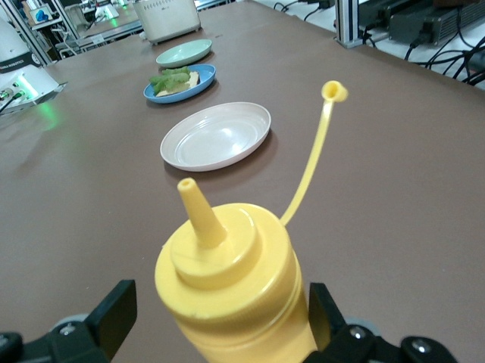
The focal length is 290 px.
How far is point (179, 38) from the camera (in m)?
1.25
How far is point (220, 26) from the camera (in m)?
1.24
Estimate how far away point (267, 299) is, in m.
0.10
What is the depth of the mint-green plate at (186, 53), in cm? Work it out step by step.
Real size ≈ 18.6 cm
Opposite edges: (157, 63), (210, 45)
Size in pixels = √((210 − 157)² + (63 − 45)²) = 56 px
Depth = focal length × real size / size in pixels = 290 × 18.6 / 56 = 96.3 cm
